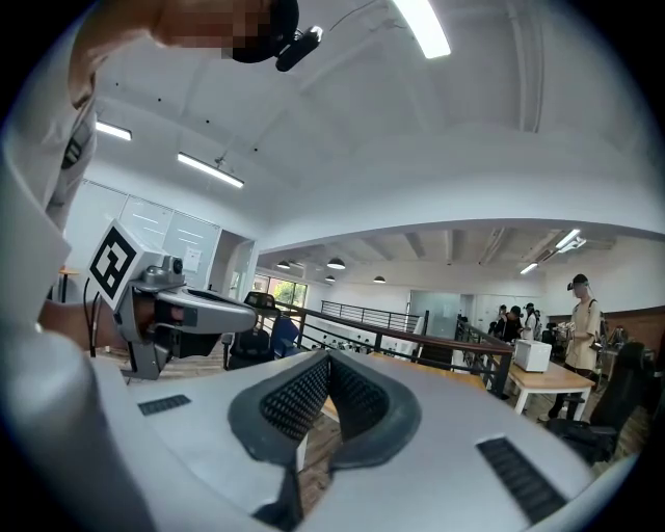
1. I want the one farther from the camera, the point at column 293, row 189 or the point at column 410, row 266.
the point at column 410, row 266
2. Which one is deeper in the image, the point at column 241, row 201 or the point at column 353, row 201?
the point at column 241, row 201
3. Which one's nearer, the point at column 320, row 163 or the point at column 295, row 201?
the point at column 320, row 163
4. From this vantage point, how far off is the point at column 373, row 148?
approximately 2.14 meters
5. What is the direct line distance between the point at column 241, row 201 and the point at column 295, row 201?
approximately 1.35 meters
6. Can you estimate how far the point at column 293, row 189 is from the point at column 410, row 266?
approximately 5.62 meters
